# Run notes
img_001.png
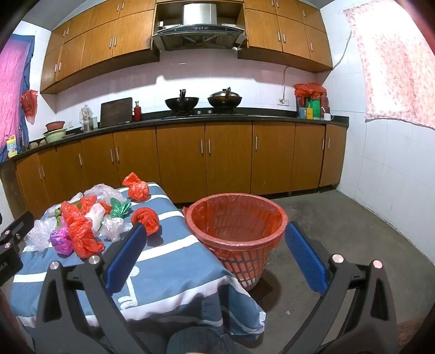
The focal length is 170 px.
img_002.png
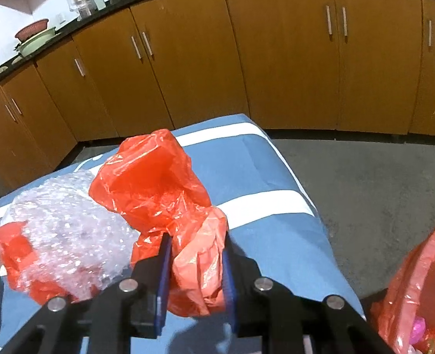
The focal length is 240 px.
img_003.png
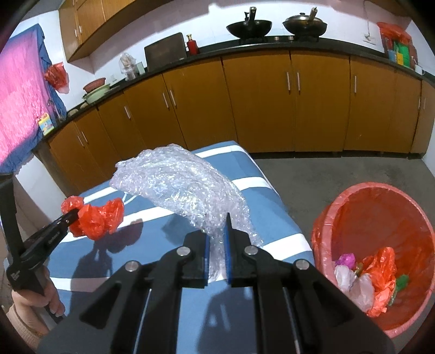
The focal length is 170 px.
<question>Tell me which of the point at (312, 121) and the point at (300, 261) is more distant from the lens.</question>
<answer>the point at (312, 121)</answer>
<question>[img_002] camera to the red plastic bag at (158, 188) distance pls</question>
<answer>12.0cm</answer>
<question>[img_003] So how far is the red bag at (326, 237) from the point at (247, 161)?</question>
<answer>21.9cm</answer>
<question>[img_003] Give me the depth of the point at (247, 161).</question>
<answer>34.4cm</answer>
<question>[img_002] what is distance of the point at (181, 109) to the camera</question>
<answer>106.3cm</answer>
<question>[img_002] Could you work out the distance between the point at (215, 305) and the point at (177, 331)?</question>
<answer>7.3cm</answer>
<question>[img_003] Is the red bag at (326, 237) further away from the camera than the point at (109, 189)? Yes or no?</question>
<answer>no</answer>
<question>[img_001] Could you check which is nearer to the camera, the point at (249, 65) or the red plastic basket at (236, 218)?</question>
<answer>the red plastic basket at (236, 218)</answer>
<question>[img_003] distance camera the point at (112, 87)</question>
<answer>151.1cm</answer>
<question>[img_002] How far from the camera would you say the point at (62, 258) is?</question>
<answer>12.9cm</answer>
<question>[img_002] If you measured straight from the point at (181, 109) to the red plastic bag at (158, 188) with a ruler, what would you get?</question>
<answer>100.4cm</answer>
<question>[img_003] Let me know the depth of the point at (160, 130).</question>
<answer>115.5cm</answer>
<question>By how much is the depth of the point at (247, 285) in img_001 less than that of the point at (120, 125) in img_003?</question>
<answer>75.8cm</answer>
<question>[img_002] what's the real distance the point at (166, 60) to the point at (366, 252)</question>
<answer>102.1cm</answer>
